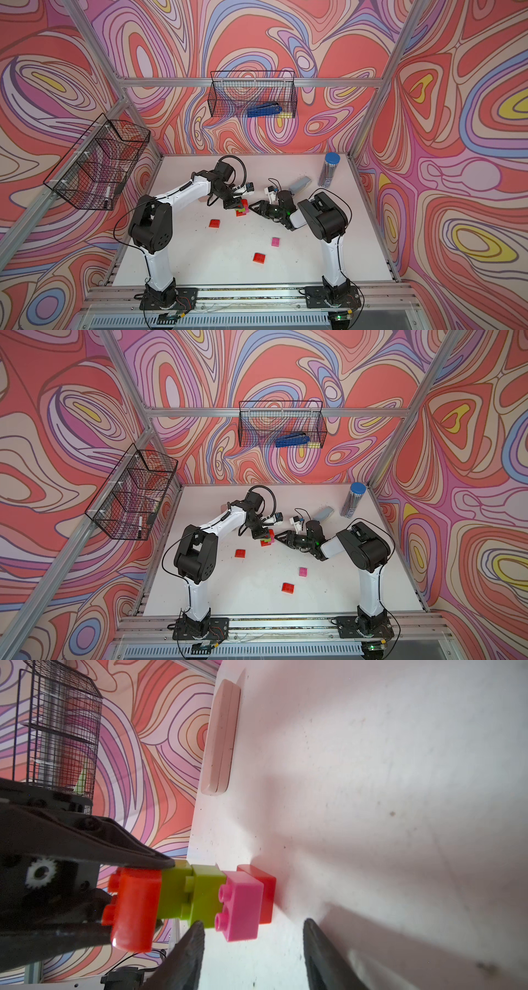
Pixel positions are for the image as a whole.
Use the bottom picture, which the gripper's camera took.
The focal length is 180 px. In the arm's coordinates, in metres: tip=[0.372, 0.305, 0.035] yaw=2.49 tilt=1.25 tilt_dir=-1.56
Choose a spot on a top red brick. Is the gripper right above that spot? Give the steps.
Top red brick: at (133, 908)
Going straight down, the gripper lands at: (303, 927)
Error right in the image ~ -0.027 m
Error up in the image ~ 0.009 m
Image right, in the arm's axes = (cos(yaw), sin(yaw)) = (cos(2.49), sin(2.49)) = (-0.795, 0.606)
Image up, in the arm's axes = (-sin(yaw), cos(yaw)) = (-0.606, -0.795)
Move = error right * image right + error up * image up = -0.027 * (-0.795, 0.606) + 0.009 * (-0.606, -0.795) = (0.016, -0.024) m
Target = tip + move = (0.372, 0.305) + (0.016, -0.024) = (0.388, 0.281) m
Distance to move = sqrt(0.016**2 + (-0.024)**2) = 0.029 m
Lined up (within 0.02 m)? 0.029 >= 0.02, so no
